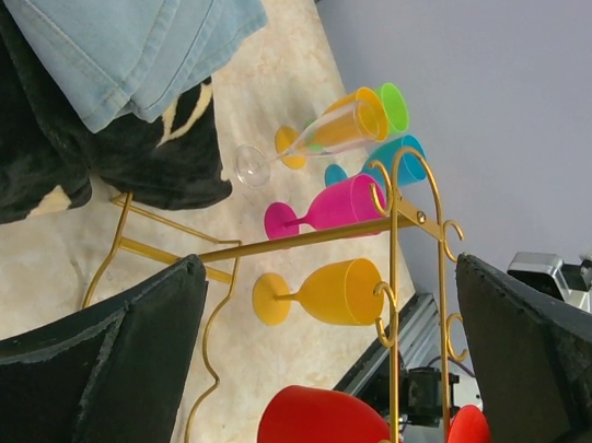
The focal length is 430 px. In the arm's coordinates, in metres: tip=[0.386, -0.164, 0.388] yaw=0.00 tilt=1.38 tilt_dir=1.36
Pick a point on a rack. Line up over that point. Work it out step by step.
Rack: pixel (402, 214)
Spot straight below the gripper: (28, 342)
Error right in the picture ≈ 0.120 m
Error up in the picture ≈ 0.070 m
Picture right, in the arm's axes = (cos(yaw), sin(yaw)) = (cos(0.00), sin(0.00)) = (1.000, 0.000)
Picture up, in the arm's axes = (-sin(yaw), cos(yaw)) = (0.000, 1.000)
Move = error right * picture right + error up * picture up = 0.120 * (1.000, 0.000) + 0.070 * (0.000, 1.000) = (0.120, 0.070) m
Goal = tip + move = (0.386, -0.164) + (0.120, 0.070) = (0.506, -0.094) m
Length of the move = sqrt(0.120^2 + 0.070^2) = 0.139 m
Lined up to begin with (within 0.02 m)? 0.139 >= 0.02, so no
